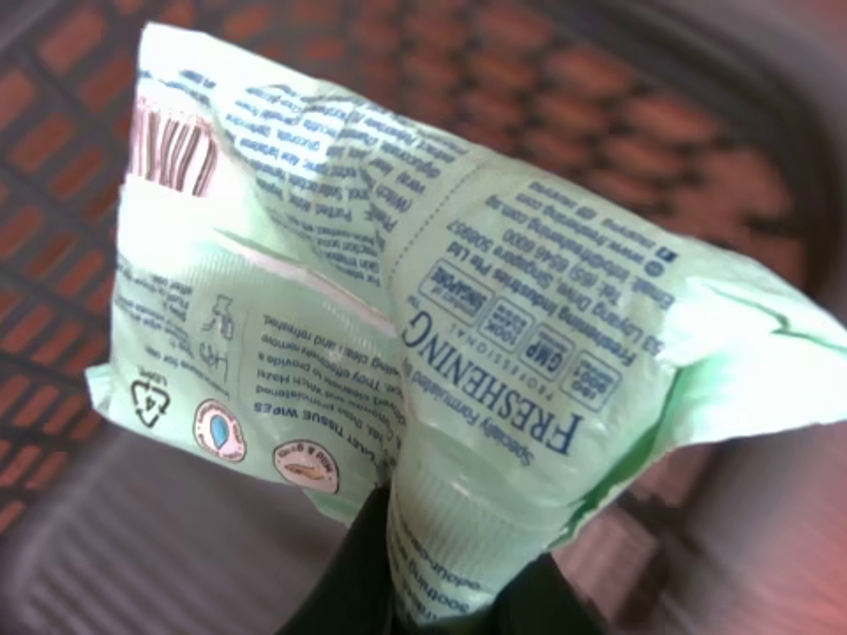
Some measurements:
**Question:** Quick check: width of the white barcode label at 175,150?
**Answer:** 0.014 m

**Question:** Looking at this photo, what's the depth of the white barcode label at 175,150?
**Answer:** 0.108 m

